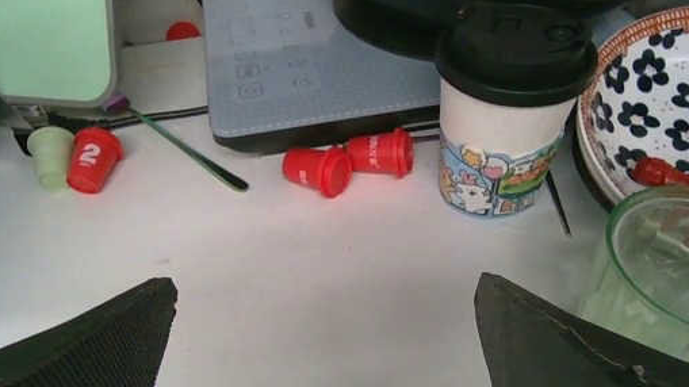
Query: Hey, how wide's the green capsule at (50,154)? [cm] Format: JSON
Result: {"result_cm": 2.8}
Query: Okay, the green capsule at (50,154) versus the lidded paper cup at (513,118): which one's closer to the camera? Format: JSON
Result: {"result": "lidded paper cup"}
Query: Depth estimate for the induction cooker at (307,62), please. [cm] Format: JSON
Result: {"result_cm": 41.4}
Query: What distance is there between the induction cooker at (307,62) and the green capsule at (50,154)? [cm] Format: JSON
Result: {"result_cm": 20.7}
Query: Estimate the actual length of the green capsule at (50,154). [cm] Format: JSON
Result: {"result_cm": 4.9}
